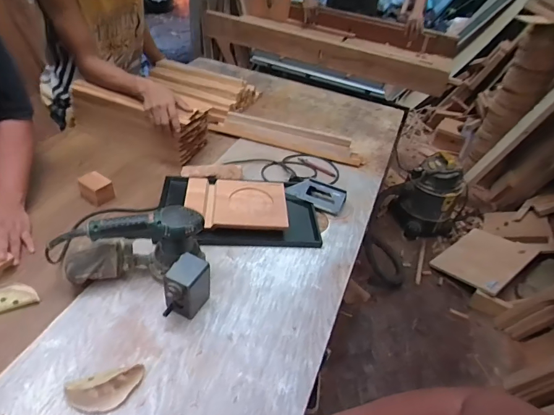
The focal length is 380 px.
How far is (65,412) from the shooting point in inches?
23.56

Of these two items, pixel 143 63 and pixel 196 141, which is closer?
pixel 196 141

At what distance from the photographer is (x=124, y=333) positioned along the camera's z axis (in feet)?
2.333

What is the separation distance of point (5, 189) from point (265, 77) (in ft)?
3.884

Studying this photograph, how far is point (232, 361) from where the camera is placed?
692 mm

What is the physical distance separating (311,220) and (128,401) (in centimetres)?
58.0

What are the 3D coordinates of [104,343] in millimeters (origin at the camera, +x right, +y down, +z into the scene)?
(-312, 245, 692)

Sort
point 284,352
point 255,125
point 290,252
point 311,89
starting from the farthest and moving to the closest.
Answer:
point 311,89
point 255,125
point 290,252
point 284,352

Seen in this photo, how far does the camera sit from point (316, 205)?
1.040 meters

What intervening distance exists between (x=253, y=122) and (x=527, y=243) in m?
1.869

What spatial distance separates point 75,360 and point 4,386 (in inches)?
4.06

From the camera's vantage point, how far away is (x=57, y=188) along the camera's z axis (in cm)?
103.5

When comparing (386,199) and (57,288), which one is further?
(386,199)

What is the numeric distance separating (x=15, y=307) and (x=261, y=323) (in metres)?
0.468

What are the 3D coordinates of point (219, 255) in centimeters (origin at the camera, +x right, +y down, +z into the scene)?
(-13.4, 11.1, 88.9)

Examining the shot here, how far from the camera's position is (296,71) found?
6.432 feet

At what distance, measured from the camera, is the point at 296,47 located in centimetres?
189.1

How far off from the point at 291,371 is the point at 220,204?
1.443ft

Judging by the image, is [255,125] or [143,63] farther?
[143,63]

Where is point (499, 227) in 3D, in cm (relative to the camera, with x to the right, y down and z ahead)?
(141.7, 12.8, 243.6)

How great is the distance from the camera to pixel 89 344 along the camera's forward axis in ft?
2.244

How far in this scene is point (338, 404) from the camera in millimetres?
1536

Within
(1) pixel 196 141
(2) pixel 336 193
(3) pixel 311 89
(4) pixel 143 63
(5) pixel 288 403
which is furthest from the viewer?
(3) pixel 311 89
